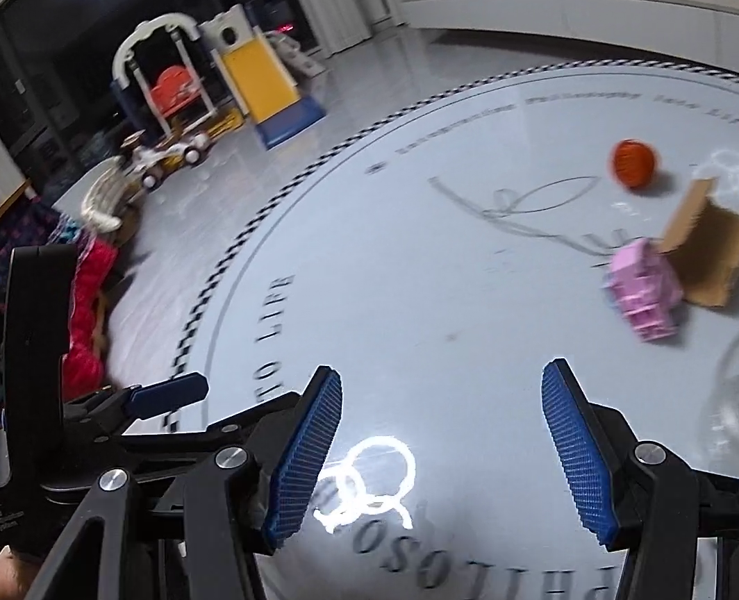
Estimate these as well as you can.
is pixel [163, 296] behind the small pink boxy block at pixel [647, 295] depth-wise
(yes/no)
Yes
Pick the nearer of pixel [479, 546] and pixel [248, 312]. Tell me briefly.
Pixel [479, 546], it seems.
What's the distance to pixel [601, 53] from the camera position? Roughly is fine. Tell me briefly.
Roughly 1492 mm from the viewpoint.
Need to know the nearer one: pixel [635, 426] or pixel [678, 165]. Tell me briefly.
pixel [635, 426]
What depth does the camera see pixel [323, 339] at? Roughly is fine. Tell me briefly.
Close to 357 mm.
Distance, pixel [479, 546] to the small pink boxy block at pixel [647, 295]? Roughly is fine. Tell me briefly.
Approximately 174 mm.
What's the 3D distance pixel [635, 426] to pixel [601, 53]? Roughly is fine. Tell me briefly.
~1964 mm
